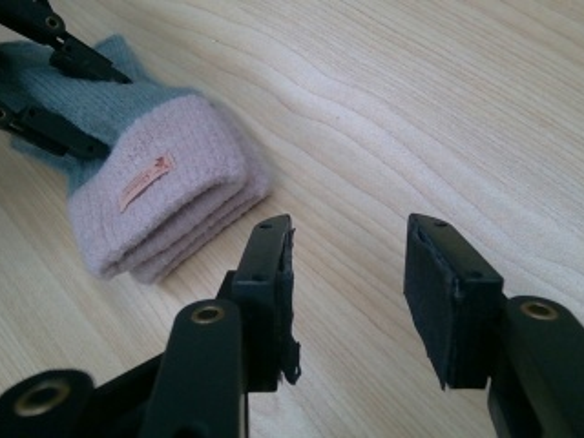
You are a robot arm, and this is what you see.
### Hey, which is nearer the camera, the point at (x=433, y=57) or the point at (x=123, y=384)?
The point at (x=123, y=384).

### Which lies at the greater depth: the point at (x=382, y=318) or the point at (x=274, y=92)?
The point at (x=274, y=92).

### How much distance lies between the point at (x=433, y=57) and the point at (x=212, y=254), point to point?
151 millimetres.

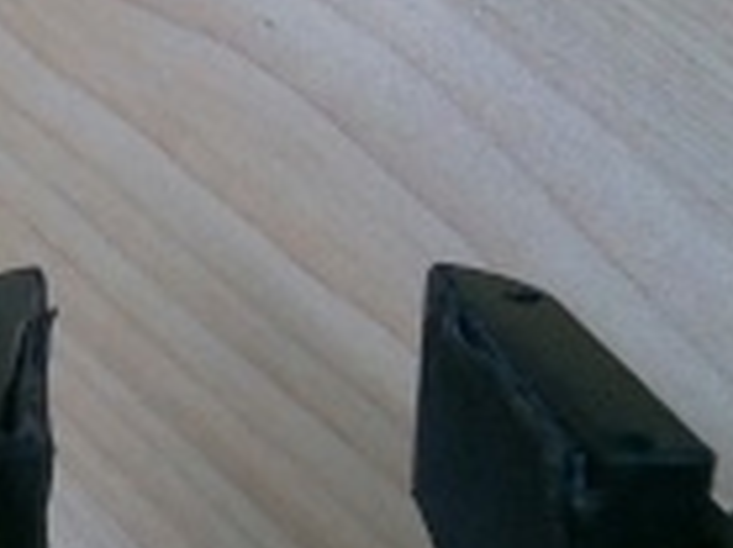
### Hey, which is nearer the camera, the point at (x=561, y=424) or the point at (x=123, y=334)?
The point at (x=561, y=424).

### Which lies at the greater depth: the point at (x=334, y=308) or the point at (x=603, y=497)?
The point at (x=334, y=308).

### How much distance lies between the point at (x=719, y=287) and the point at (x=123, y=334), point to point?
80 millimetres.

